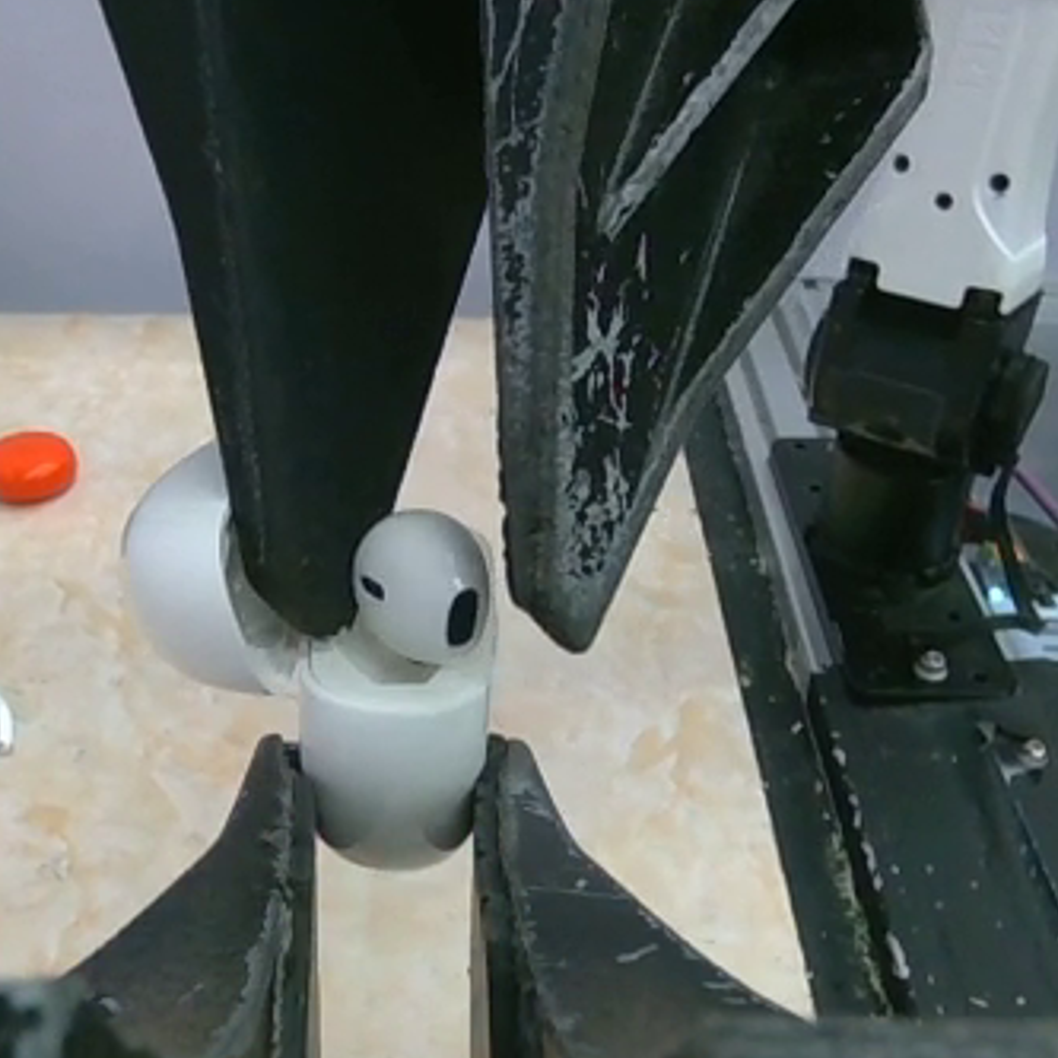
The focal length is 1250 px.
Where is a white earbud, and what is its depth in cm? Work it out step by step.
Location: (424, 570)
Edge pixels: (422, 513), (422, 662)
Size in the image = 662 − 513 = 149 px
Physical size ≈ 1.6 cm
Depth = focal length × physical size ÷ size in the image = 1250 × 1.6 ÷ 149 = 13.4 cm
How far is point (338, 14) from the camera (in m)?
0.124
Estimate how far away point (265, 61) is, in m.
0.115
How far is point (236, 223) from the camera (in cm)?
11.4
